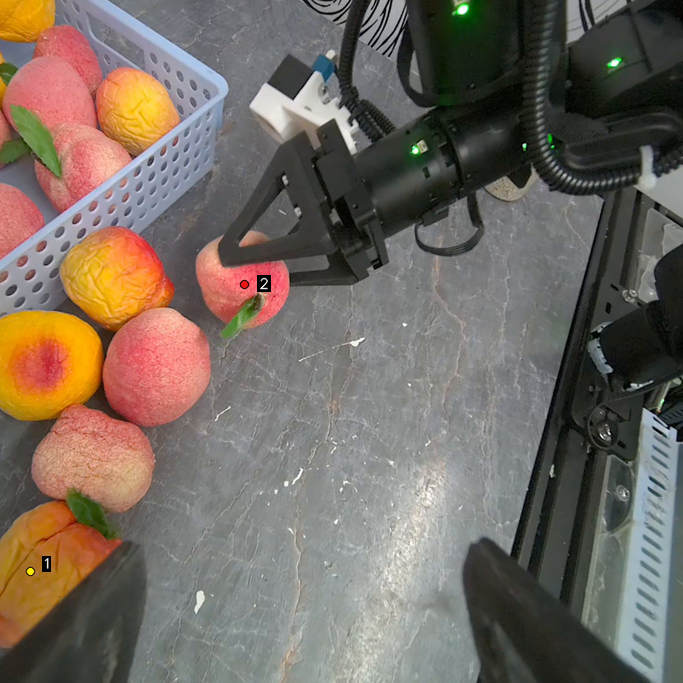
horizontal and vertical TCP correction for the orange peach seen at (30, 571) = Left 140 millimeters, then down 105 millimeters.
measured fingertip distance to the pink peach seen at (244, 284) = 202 millimeters.
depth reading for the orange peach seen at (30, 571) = 202 millimeters.
